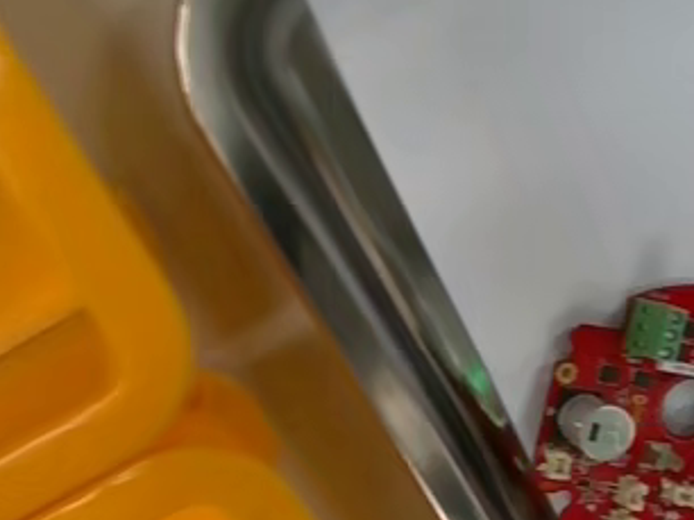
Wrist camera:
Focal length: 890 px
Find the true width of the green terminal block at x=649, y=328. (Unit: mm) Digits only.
15

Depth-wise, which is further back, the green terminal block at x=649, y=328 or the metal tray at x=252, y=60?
green terminal block

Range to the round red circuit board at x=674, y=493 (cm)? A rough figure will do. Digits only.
27

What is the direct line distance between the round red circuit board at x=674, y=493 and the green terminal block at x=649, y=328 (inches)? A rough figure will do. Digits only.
2

